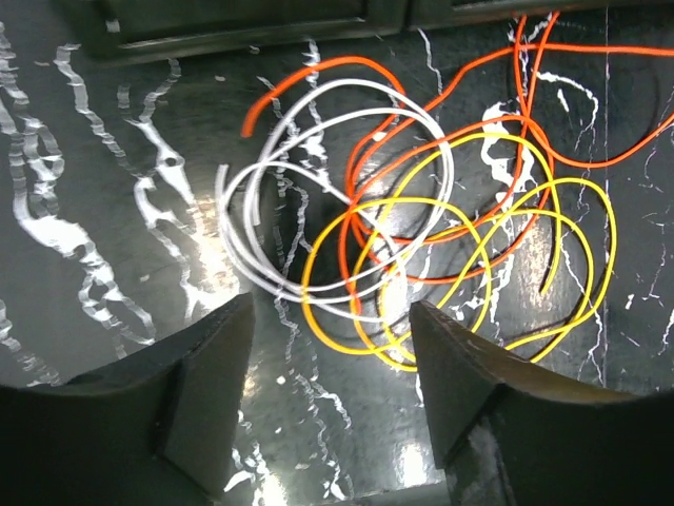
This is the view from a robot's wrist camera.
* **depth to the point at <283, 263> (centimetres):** 20.2
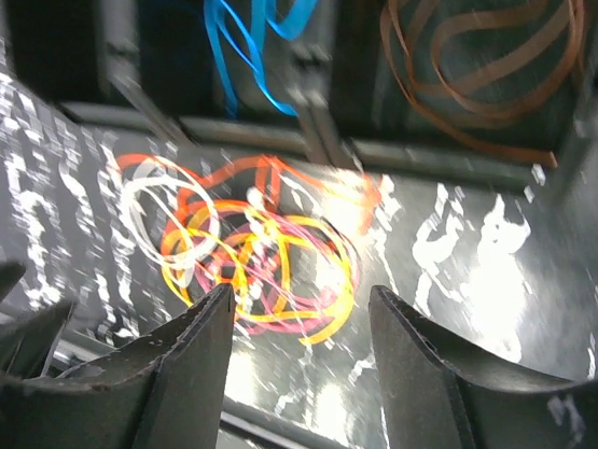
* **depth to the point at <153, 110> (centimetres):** 26.9
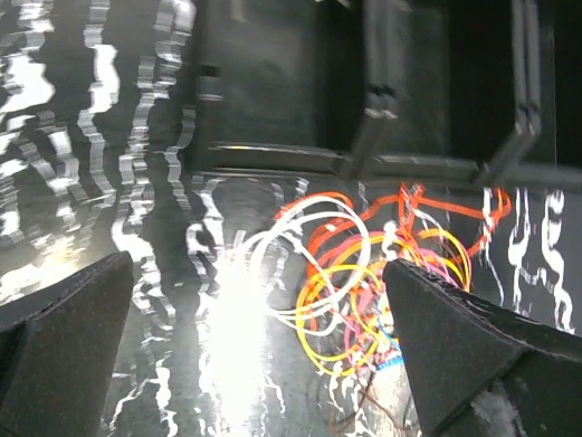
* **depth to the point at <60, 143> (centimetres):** 30.6
